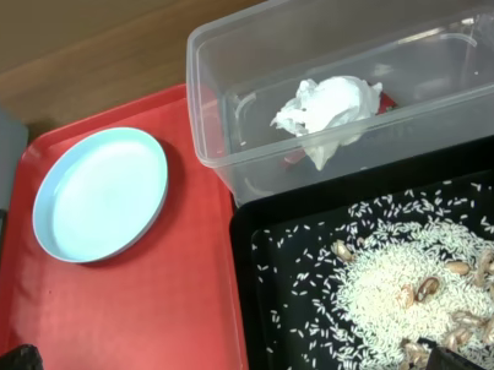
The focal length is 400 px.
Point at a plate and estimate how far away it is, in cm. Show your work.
Position in the image: (102, 194)
Endpoints: (45, 251), (156, 141)
Span in the image = √((156 - 45)² + (251 - 141)²) = 156 px
Physical span ≈ 18.3 cm
Depth = focal length × physical span / span in the image = 400 × 18.3 / 156 = 46.9 cm
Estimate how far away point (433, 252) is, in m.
0.35
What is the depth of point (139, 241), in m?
0.45
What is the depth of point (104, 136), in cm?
52.3
